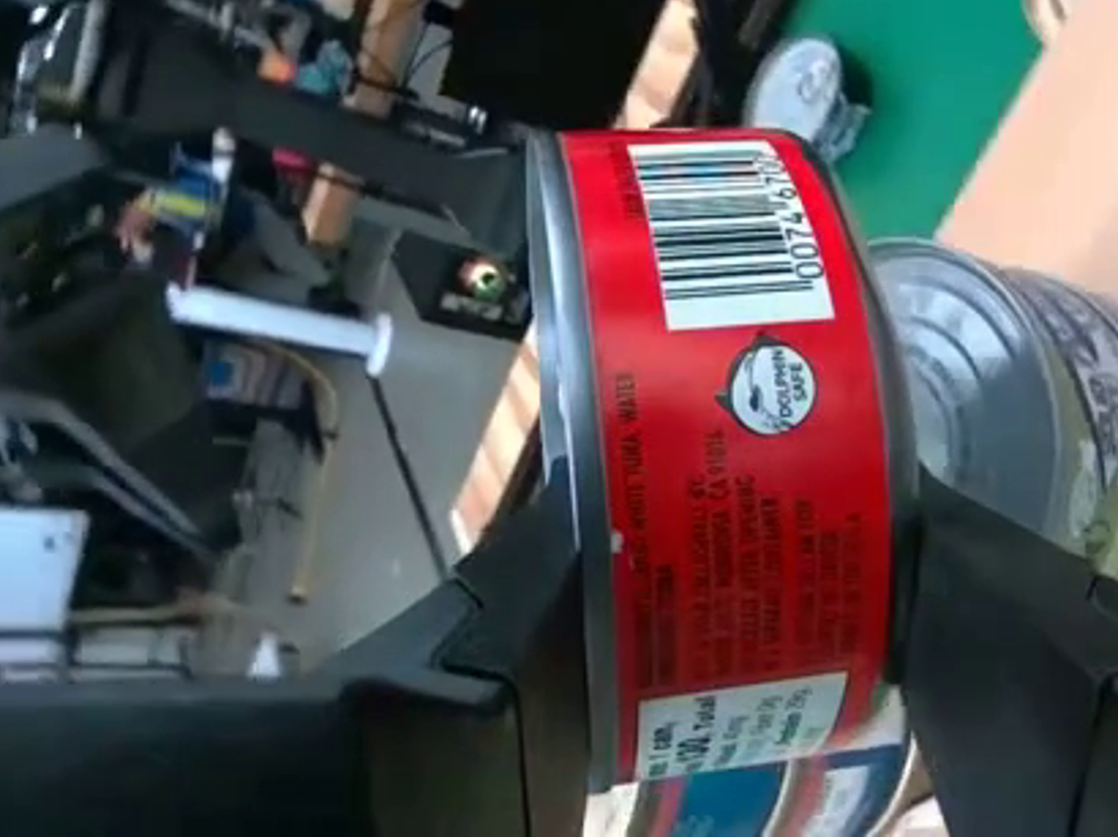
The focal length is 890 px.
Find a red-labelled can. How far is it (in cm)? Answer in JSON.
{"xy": [723, 413], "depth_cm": 8.3}
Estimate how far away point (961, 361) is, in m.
0.157
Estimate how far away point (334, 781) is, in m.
0.036
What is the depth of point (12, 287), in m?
0.241
